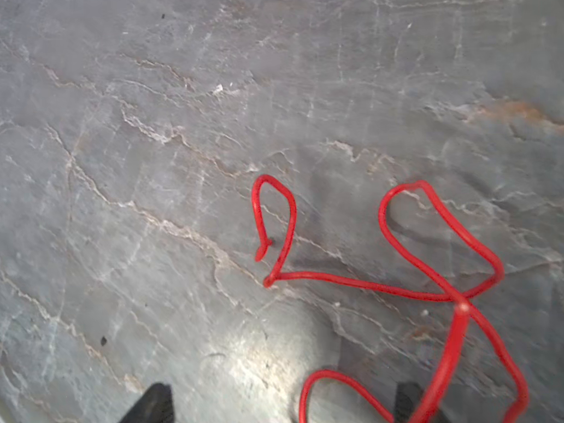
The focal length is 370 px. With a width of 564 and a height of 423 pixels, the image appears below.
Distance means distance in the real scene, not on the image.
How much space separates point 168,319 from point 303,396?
71 mm

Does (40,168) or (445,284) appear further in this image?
(40,168)

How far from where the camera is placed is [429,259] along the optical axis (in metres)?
0.14

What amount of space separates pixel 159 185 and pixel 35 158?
90 millimetres

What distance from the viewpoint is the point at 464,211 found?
0.14 m

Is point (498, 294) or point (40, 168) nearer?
point (498, 294)

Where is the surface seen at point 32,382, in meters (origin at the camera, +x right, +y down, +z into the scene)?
(-0.132, 0.084, 0.199)

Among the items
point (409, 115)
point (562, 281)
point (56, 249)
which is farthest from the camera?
point (56, 249)

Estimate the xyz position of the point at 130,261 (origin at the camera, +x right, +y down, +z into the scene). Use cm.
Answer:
(-7.7, 2.3, 18.8)

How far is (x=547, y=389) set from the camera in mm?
129

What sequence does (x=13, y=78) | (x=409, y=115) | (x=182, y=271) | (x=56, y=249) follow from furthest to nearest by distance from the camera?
(x=13, y=78) → (x=56, y=249) → (x=182, y=271) → (x=409, y=115)

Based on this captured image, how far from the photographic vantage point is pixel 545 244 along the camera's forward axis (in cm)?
13.3

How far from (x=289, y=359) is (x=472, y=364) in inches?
2.73

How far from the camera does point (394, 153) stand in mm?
153

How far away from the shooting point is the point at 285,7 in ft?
0.58

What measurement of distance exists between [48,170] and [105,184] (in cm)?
4.3

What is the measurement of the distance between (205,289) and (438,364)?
4.00 inches

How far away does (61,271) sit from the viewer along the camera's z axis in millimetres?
201

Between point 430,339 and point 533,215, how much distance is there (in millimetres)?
57

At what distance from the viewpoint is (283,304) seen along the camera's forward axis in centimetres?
16.1

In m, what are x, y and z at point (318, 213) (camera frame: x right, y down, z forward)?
(0.016, 0.000, 0.160)

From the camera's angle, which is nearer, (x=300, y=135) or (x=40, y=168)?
(x=300, y=135)

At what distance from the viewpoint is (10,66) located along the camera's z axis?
0.765 ft
